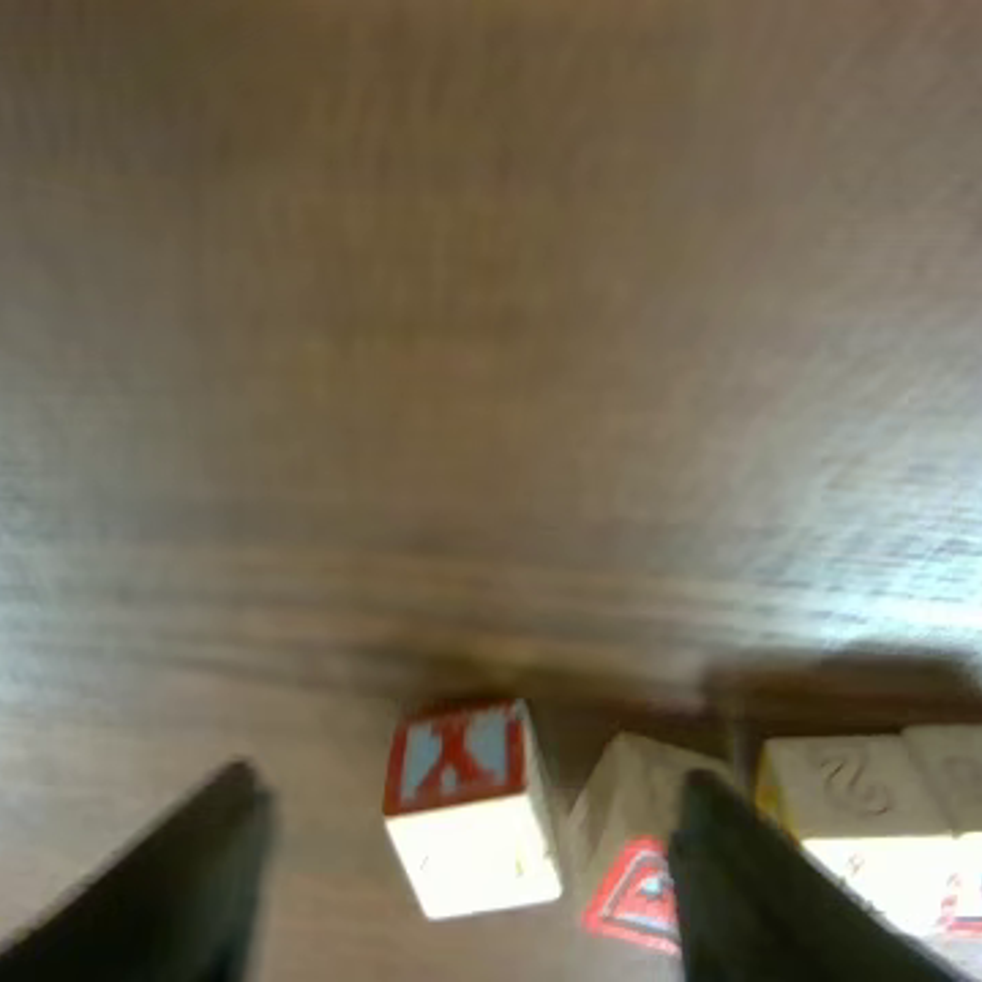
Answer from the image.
Q1. How far ahead of the fingertips is the pale block at column 844, row 792, measured along the gripper's pointing direction?
A1. 3 inches.

Q2. The pale block at column 844, row 792 right of the gripper? Write 1 for yes and 0 for no.
A2. 1

